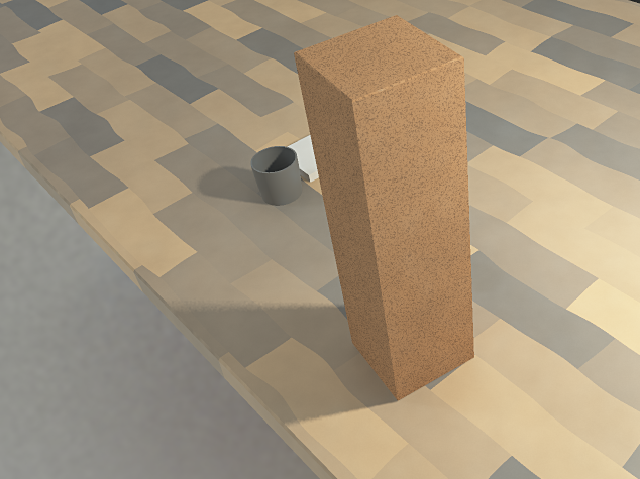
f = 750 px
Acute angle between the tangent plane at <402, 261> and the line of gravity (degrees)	0
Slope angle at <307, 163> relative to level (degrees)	0
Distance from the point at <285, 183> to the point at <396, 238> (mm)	295
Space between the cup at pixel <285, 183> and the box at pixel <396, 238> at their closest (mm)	194
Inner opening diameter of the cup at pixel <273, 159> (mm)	43
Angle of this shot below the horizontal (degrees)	41
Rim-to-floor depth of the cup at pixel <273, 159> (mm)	38
